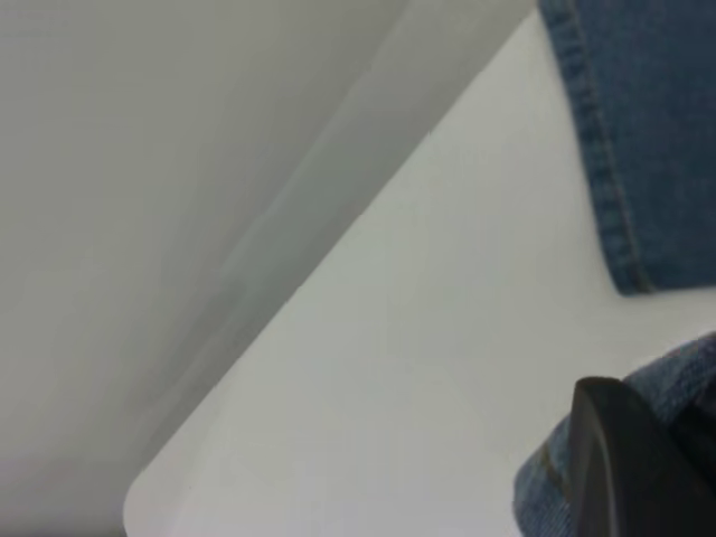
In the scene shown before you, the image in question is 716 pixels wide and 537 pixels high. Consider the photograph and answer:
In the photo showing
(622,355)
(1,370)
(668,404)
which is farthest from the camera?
(1,370)

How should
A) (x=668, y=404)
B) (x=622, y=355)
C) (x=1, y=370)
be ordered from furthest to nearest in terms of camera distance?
1. (x=1, y=370)
2. (x=622, y=355)
3. (x=668, y=404)

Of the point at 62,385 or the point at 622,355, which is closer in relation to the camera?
the point at 622,355

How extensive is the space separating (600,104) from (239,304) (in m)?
0.322

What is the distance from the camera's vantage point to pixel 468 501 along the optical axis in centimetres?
39.6

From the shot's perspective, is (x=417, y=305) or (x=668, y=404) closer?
(x=668, y=404)

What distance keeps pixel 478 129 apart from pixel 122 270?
269 millimetres

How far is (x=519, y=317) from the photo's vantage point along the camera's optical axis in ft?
1.284

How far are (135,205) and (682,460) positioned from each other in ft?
1.380

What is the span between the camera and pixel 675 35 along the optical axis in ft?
1.149

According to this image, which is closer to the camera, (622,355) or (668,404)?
(668,404)

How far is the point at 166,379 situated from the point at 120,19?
0.326m

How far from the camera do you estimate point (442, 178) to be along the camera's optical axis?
0.437m

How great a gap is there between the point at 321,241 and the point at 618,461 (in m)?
0.440

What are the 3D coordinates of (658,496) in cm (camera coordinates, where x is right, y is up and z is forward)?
(3.7, -2.8, 8.8)

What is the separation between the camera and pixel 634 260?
353 millimetres

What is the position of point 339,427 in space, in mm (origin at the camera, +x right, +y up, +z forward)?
(-17, -102, 461)

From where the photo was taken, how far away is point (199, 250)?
523 mm

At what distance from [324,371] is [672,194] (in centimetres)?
24.9

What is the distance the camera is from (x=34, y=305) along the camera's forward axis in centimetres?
47.4

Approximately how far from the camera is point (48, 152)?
0.401m

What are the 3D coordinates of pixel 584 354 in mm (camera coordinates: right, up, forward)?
(116, -41, 365)

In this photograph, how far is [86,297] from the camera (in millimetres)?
495
